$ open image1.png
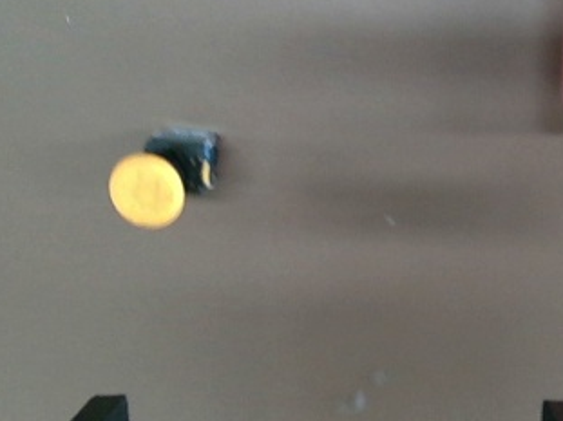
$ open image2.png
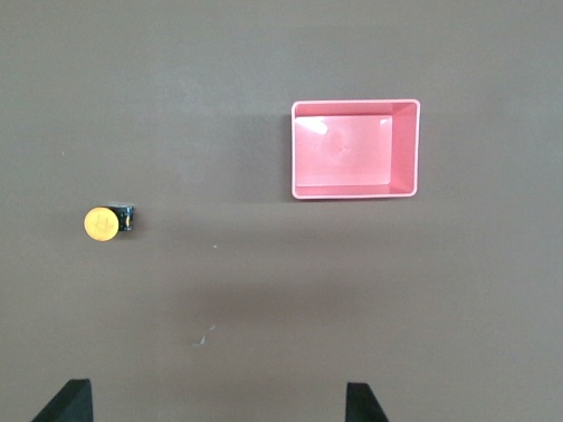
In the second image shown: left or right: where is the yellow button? left
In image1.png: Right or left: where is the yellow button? left
